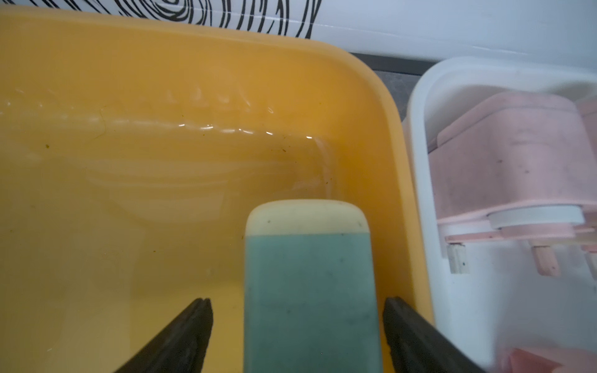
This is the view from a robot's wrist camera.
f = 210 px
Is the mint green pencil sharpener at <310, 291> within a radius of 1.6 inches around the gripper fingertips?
Yes.
